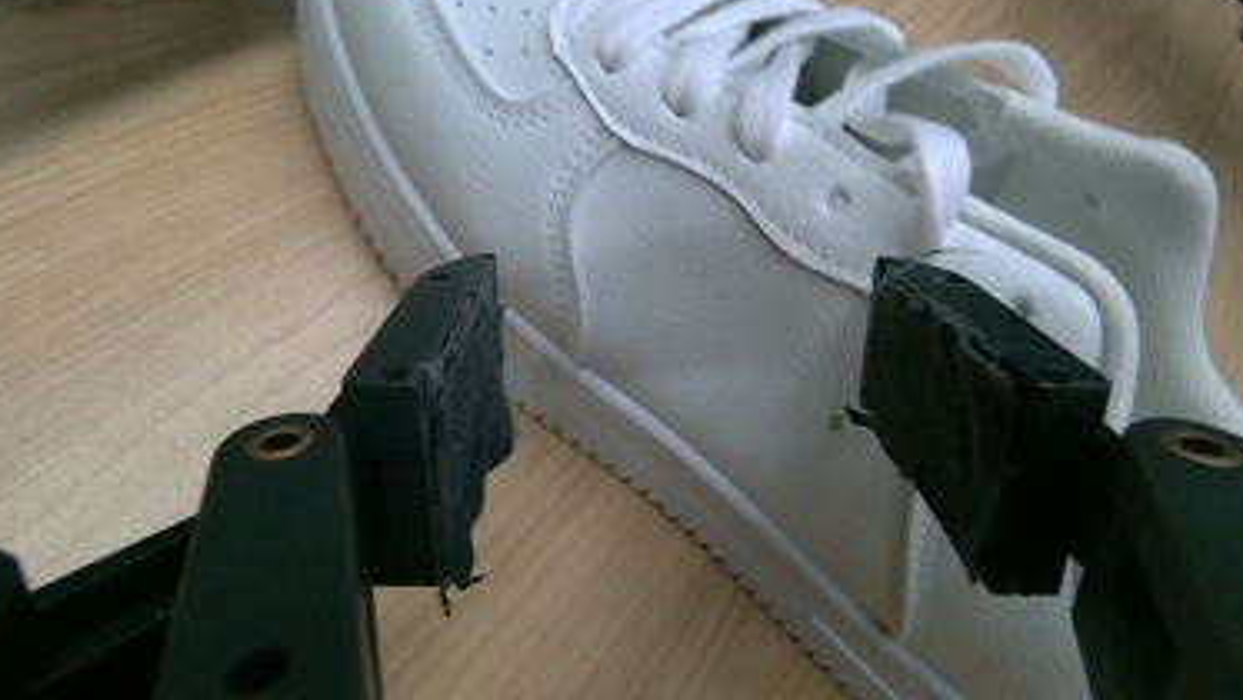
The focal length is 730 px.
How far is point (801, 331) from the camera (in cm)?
12.3
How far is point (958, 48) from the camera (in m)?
0.128
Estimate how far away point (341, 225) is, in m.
0.174
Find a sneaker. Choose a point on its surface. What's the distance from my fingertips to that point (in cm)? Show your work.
Where the fingertips would meet: at (678, 312), depth ≈ 11.2 cm
Sneaker: at (604, 111), depth ≈ 13.3 cm
Ahead = object depth − fingertip depth = 13.3 − 11.2 = 2.1 cm
Right of the fingertips ≈ -1.1 cm
Down from the fingertips ≈ -3.7 cm
Straight-line distance = √(ahead² + right² + down²) = √(2.1² + (-1.1)² + (-3.7)²) = 4.4 cm
